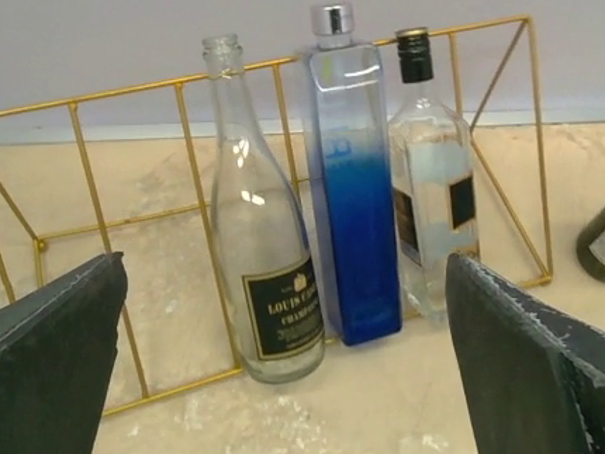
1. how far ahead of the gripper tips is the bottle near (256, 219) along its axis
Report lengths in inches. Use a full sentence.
The along-axis distance from the fingertips to the bottle near (256, 219) works out to 8.6 inches.
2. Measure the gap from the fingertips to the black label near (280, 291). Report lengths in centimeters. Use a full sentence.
Distance from the claw tips to the black label near (280, 291) is estimated at 36.6 centimeters.
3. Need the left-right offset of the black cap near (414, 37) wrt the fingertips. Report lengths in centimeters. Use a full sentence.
The left/right gap between the gripper fingers and the black cap near (414, 37) measures 9.3 centimeters right.
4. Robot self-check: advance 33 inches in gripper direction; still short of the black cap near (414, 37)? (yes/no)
no
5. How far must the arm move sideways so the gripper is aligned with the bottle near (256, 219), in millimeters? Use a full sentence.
The left-right offset of the bottle near (256, 219) with respect to the end effector is 42 millimeters left.
